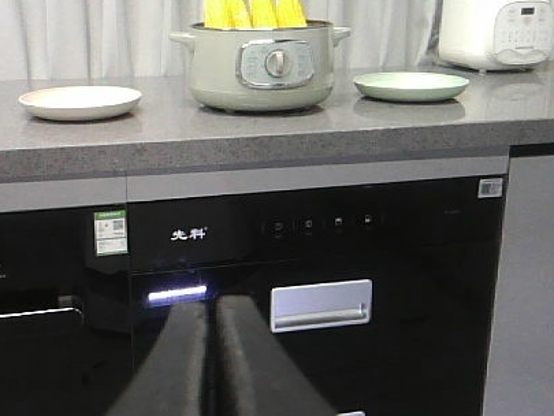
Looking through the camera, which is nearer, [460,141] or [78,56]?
[460,141]

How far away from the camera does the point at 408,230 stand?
1.072 metres

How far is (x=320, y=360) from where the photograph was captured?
1106mm

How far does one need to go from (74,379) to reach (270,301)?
0.311 m

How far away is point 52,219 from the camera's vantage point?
907 millimetres

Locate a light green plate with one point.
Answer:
(409, 84)

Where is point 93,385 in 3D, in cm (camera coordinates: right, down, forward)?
(-27.1, 26.2, 100.1)

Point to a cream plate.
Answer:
(78,101)

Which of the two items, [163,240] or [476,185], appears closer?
[163,240]

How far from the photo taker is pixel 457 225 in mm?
1093

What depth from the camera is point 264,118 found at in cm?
104.5

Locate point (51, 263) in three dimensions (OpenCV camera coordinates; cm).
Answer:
(-31.3, 7.8, 92.6)

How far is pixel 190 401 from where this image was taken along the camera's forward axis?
8.6cm

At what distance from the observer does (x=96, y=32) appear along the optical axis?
144.1 cm

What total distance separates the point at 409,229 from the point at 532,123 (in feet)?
0.779

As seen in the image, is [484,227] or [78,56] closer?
[484,227]

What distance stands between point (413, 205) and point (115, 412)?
3.302 ft

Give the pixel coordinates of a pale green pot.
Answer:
(260, 66)

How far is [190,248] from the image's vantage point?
0.979m

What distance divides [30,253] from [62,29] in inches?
26.68
